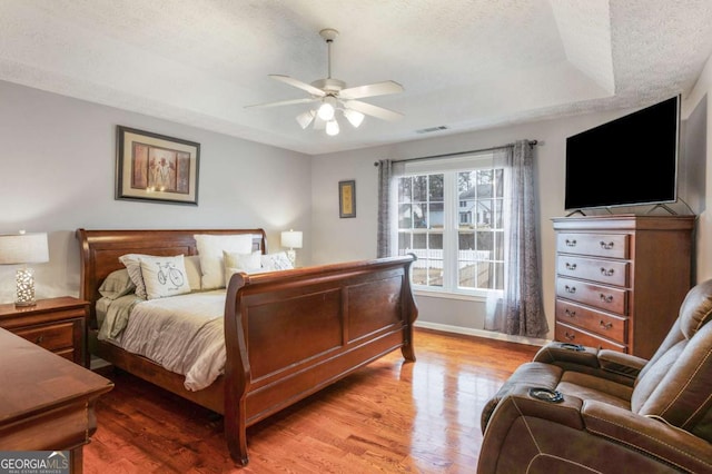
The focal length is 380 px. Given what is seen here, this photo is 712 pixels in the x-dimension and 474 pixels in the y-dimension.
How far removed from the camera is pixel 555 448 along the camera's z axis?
1.33m

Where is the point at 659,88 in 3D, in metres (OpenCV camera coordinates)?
(2.44, -1.20, 3.09)

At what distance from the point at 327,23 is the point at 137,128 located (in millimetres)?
2291

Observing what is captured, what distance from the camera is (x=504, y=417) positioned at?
1.43 metres

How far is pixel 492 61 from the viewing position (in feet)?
11.2

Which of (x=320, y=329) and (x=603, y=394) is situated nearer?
(x=603, y=394)

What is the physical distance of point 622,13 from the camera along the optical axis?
2.03m

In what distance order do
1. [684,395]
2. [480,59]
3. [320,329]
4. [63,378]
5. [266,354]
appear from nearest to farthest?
[63,378] < [684,395] < [266,354] < [320,329] < [480,59]

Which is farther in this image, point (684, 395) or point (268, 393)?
point (268, 393)

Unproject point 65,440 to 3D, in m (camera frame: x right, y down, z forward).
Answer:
(-0.55, 0.39, 0.73)

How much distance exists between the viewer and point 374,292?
3.40 m

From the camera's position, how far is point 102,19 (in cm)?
275

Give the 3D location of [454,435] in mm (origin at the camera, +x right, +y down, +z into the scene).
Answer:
(628, 1266, 2445)

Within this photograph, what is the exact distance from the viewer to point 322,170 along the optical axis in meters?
5.93

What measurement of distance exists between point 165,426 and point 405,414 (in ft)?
5.36

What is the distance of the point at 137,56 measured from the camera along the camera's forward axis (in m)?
3.22

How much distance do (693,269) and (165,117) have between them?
484 centimetres

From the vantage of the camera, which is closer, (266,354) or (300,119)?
(266,354)

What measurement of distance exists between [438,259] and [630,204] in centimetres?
228

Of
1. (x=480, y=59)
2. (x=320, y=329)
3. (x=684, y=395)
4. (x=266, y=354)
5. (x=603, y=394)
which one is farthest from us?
(x=480, y=59)

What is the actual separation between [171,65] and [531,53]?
317 centimetres

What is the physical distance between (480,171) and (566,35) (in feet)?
6.30

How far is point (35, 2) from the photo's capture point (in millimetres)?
2559
